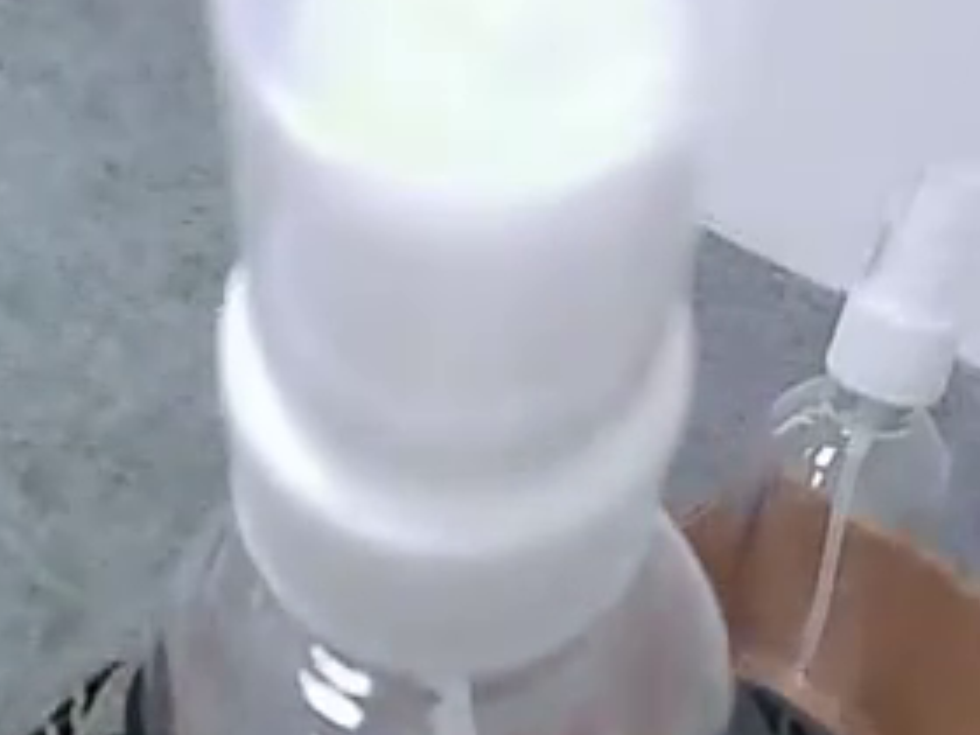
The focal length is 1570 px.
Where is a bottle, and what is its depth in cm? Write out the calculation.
Pixel: (855, 449)
Opposite edges: (779, 402), (946, 452)
Apparent span = √((946 − 779)² + (452 − 402)²) = 174 px
Actual span ≈ 3.5 cm
Depth = focal length × actual span / apparent span = 1570 × 3.5 / 174 = 31.6 cm
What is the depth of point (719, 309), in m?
0.51
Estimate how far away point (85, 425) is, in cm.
42.9
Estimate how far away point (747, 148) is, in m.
0.53
